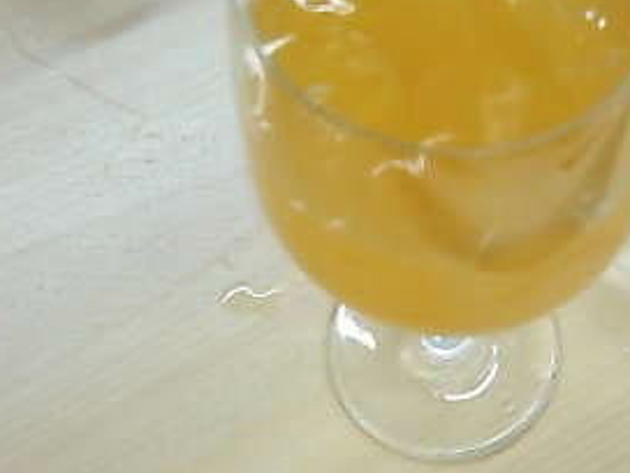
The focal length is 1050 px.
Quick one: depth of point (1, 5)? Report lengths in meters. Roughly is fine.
0.40m
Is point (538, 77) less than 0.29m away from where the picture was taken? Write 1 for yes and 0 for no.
1
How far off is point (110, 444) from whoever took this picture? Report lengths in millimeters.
332mm
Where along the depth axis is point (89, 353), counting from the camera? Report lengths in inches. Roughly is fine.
14in
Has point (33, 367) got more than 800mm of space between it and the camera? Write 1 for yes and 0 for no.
0
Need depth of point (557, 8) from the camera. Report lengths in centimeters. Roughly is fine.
18cm
